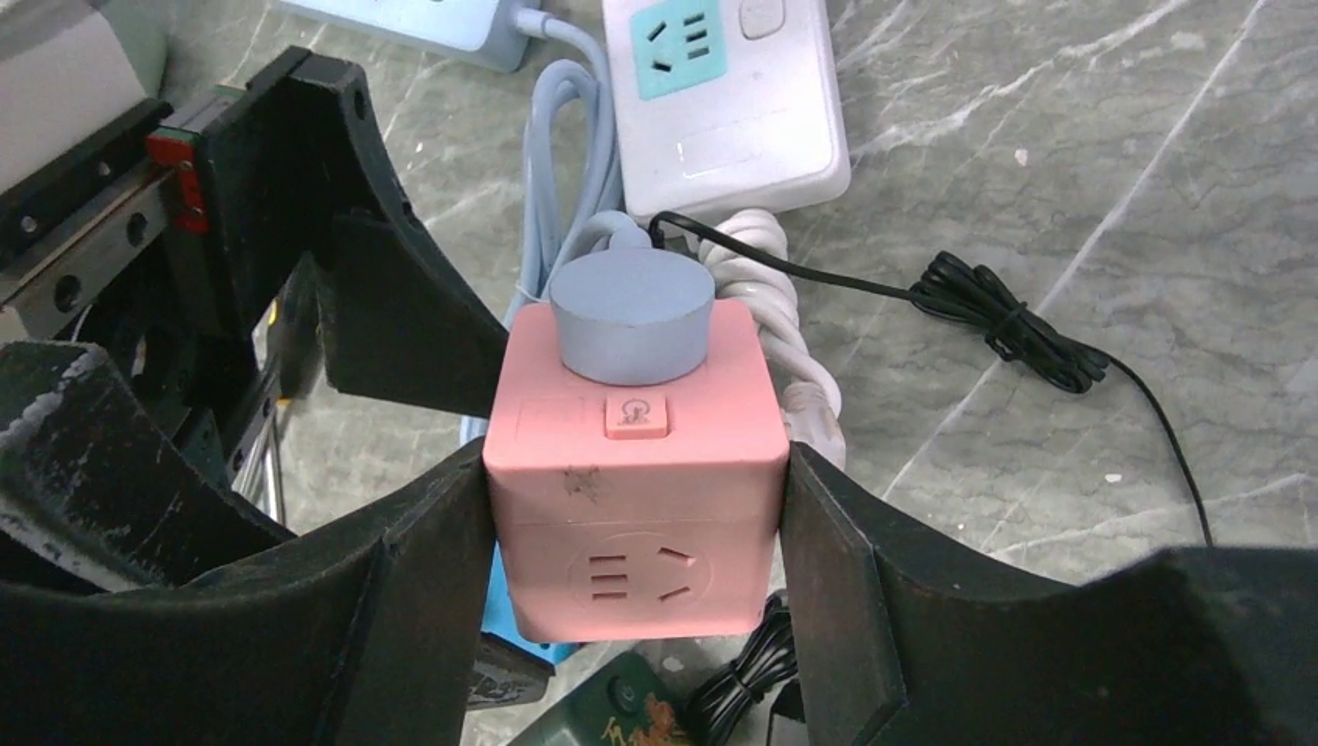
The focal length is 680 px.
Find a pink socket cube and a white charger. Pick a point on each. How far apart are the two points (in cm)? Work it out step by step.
Pink socket cube: pixel (638, 470), depth ≈ 12.5 cm
White charger: pixel (720, 62), depth ≈ 23.4 cm
Gap in the image plane ≈ 12.8 cm
Depth gap = 23.4 - 12.5 = 10.9 cm
Distance = sqrt(gap in the image plane^2 + depth gap^2) = sqrt(12.8^2 + 10.9^2) = 16.8 cm
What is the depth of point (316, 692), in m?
0.069
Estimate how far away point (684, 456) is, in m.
0.126
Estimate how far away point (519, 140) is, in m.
0.303
